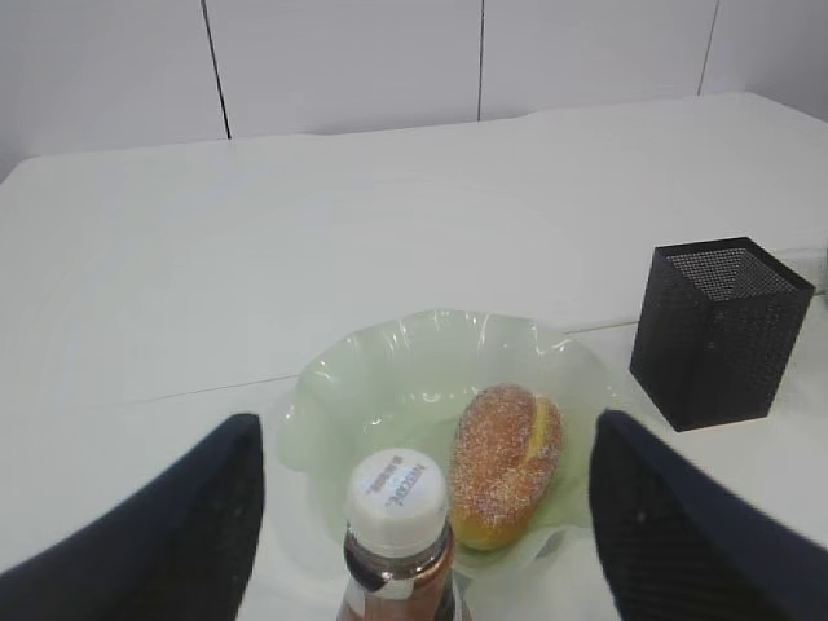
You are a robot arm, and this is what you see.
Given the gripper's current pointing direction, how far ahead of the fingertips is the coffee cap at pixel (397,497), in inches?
2.3
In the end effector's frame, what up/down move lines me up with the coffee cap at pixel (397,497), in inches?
2.3 down
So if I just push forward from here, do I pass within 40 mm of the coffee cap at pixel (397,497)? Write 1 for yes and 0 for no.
0
